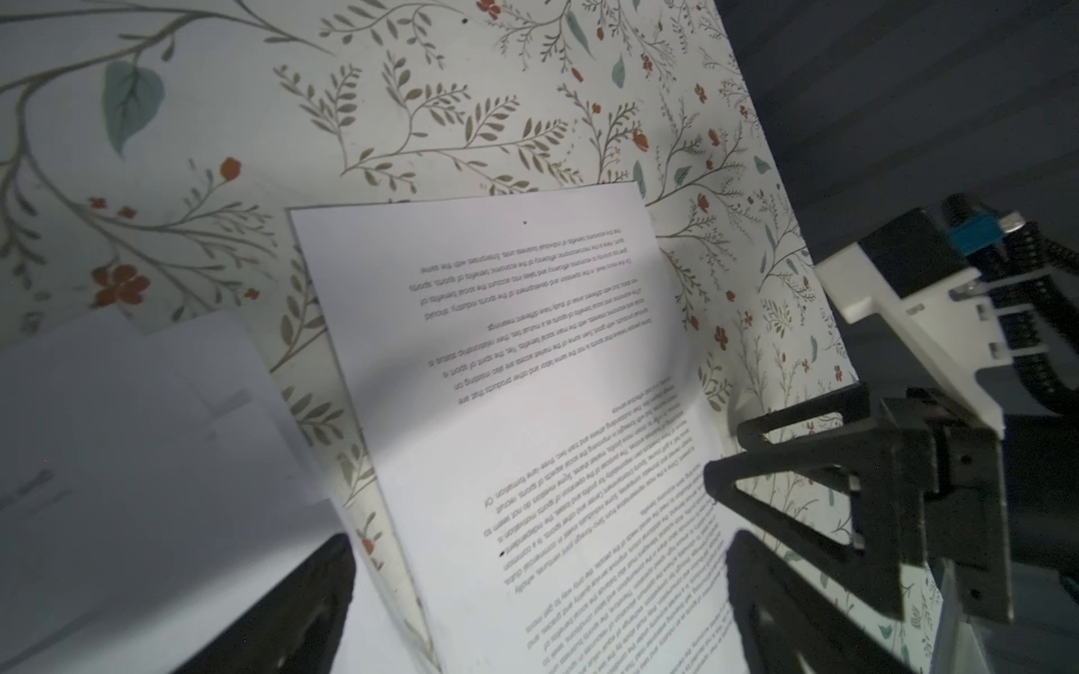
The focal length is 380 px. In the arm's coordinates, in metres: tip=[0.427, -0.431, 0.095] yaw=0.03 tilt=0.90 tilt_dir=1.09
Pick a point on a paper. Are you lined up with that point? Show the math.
Paper: pixel (511, 347)
Spot straight below the gripper: (439, 518)
Offset right in the picture ≈ 0.030 m
Offset up in the picture ≈ 0.071 m
Picture right, in the arm's axes = (cos(yaw), sin(yaw)) = (cos(0.03), sin(0.03)) = (1.000, 0.030)
Picture up, in the arm's axes = (-sin(yaw), cos(yaw)) = (-0.030, 1.000)
Move = offset right × picture right + offset up × picture up = 0.030 × (1.000, 0.030) + 0.071 × (-0.030, 1.000) = (0.028, 0.072) m
Target = tip + move = (0.427, -0.431) + (0.028, 0.072) = (0.455, -0.359) m
Length of the move = √(0.028² + 0.072²) = 0.077 m
Lined up (within 0.02 m)? 0.077 ≥ 0.02, so no
